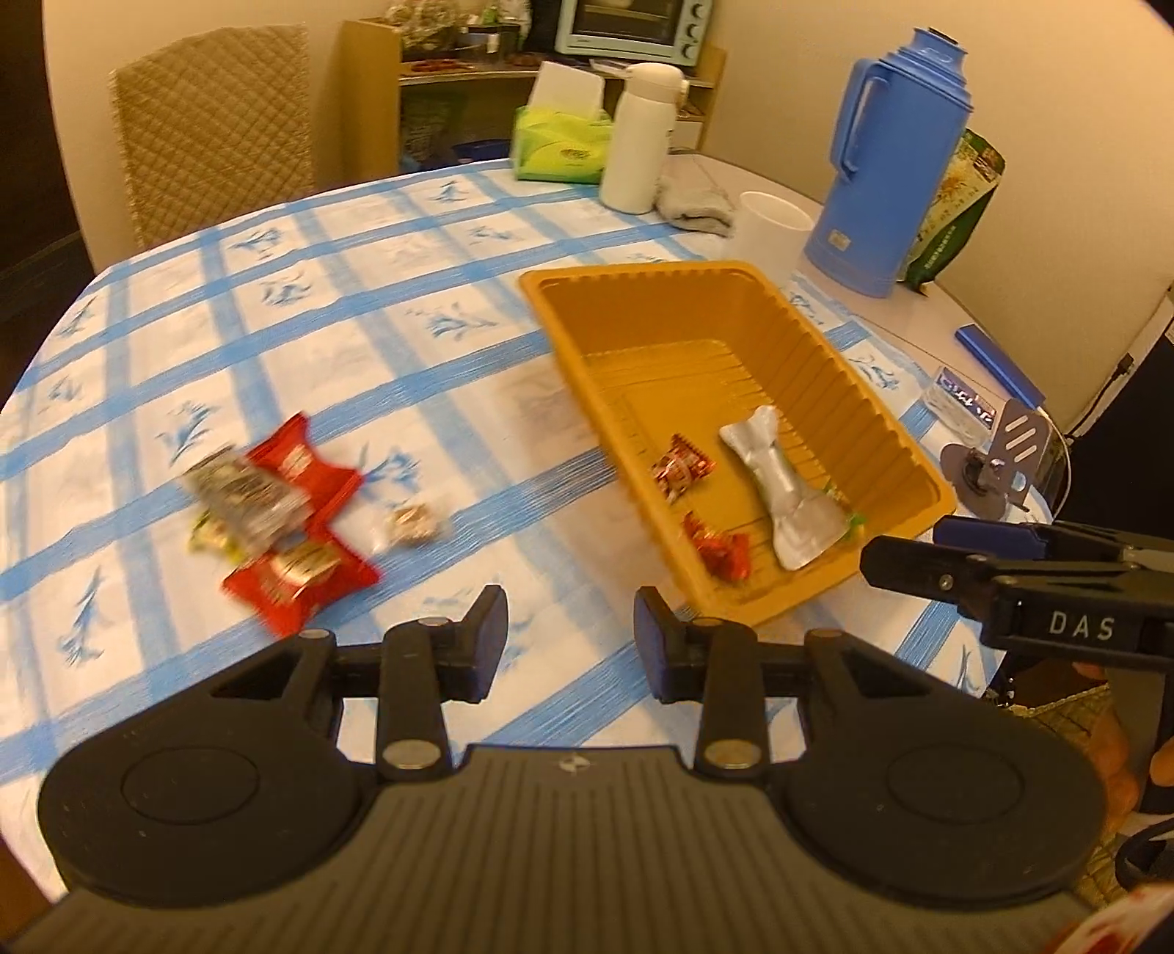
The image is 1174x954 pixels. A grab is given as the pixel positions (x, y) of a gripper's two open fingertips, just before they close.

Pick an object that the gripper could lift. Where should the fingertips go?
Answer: [[409, 498], [423, 559]]

